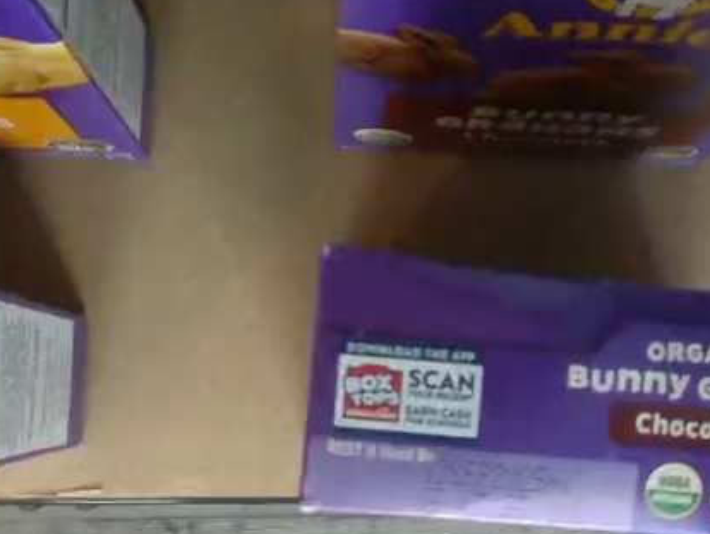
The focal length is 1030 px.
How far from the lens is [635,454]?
175mm

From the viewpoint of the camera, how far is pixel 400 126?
0.345 metres

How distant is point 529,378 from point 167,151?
0.775ft

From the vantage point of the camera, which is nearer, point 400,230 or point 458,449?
point 458,449

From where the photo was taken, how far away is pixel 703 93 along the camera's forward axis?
29.4cm

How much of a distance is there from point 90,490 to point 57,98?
0.146 m

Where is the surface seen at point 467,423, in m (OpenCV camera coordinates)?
(0.019, 0.027, 0.175)

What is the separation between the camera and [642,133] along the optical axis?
0.340 m

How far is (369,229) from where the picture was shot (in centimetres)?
38.3

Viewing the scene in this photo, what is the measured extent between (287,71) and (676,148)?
0.472 feet

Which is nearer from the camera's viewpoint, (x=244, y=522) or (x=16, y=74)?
(x=16, y=74)

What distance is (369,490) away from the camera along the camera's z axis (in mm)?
175

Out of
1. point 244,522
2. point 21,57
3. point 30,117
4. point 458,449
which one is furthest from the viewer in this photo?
point 244,522

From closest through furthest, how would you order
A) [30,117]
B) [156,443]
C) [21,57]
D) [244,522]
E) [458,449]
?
[458,449] < [21,57] < [30,117] < [156,443] < [244,522]

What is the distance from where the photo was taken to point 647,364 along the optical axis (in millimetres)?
176

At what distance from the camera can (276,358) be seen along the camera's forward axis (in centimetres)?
37.7

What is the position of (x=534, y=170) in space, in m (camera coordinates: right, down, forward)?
(0.067, -0.036, 0.387)

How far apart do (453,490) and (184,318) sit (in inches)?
8.55

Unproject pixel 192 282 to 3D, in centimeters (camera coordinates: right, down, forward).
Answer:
(-5.9, 0.6, 37.8)

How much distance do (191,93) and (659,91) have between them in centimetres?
17.3

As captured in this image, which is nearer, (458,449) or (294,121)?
(458,449)

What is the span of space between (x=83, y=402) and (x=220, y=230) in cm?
7.8

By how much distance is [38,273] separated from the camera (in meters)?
0.375
